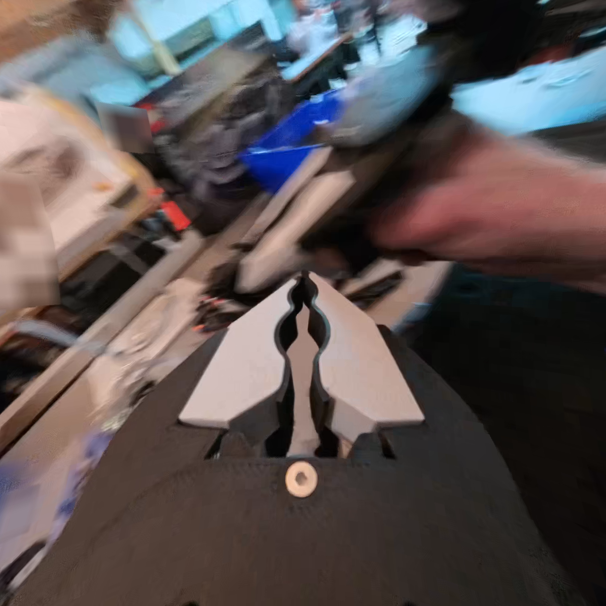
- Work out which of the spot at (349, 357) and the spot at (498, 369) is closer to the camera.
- the spot at (349, 357)
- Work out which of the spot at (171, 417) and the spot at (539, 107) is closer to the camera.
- the spot at (171, 417)
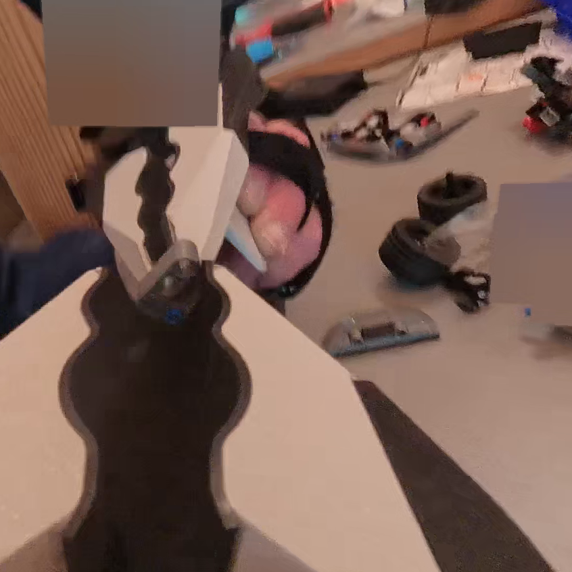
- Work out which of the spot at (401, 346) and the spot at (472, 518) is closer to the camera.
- the spot at (472, 518)
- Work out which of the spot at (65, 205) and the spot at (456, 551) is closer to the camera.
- the spot at (456, 551)
